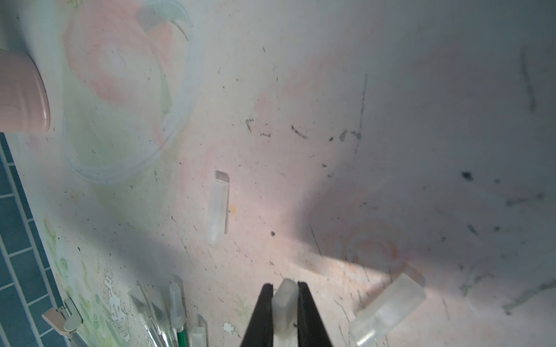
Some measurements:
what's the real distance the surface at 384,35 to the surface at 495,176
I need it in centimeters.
Somewhere around 6 centimeters.

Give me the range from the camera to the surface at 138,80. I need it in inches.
Maybe 6 inches.

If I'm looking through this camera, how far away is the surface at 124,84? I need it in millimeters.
The surface at 124,84 sits about 161 millimeters away.

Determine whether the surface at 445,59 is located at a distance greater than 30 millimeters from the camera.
yep

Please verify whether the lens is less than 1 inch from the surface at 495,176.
nope

